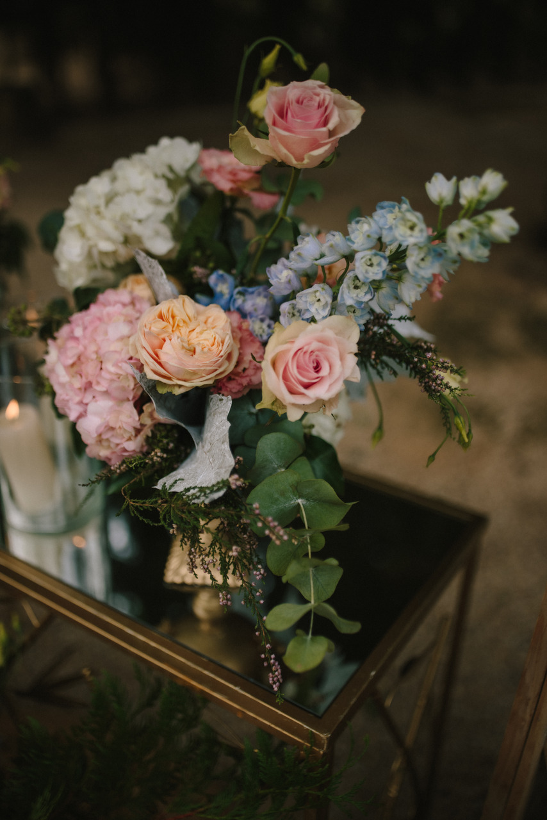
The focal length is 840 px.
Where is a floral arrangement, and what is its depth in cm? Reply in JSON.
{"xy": [251, 336], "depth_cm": 65.6}
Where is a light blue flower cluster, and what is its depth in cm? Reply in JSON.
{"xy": [391, 254], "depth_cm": 55.8}
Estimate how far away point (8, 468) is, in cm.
86.9
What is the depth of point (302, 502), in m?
0.603
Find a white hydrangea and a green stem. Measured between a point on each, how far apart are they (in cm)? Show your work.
White hydrangea: at (123, 213), depth ≈ 73.3 cm
Green stem: at (310, 567), depth ≈ 58.2 cm
Gap in the image plane ≈ 32.1 cm
Depth gap = 73.3 - 58.2 = 15.1 cm
Distance = sqrt(gap in the image plane^2 + depth gap^2) = sqrt(32.1^2 + 15.1^2) = 35.5 cm
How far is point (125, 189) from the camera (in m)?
0.744
